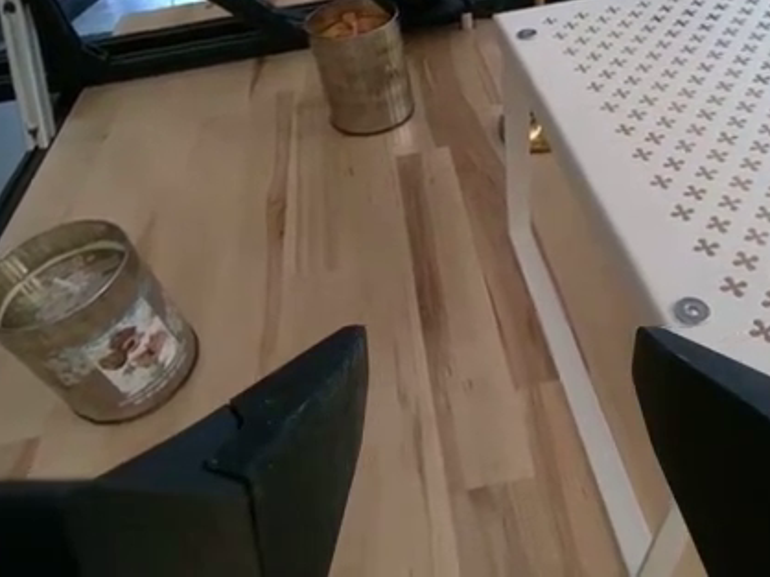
How far from the tips of my gripper is the ribbed metal can at column 69, row 301?
Answer: 29.3 cm.
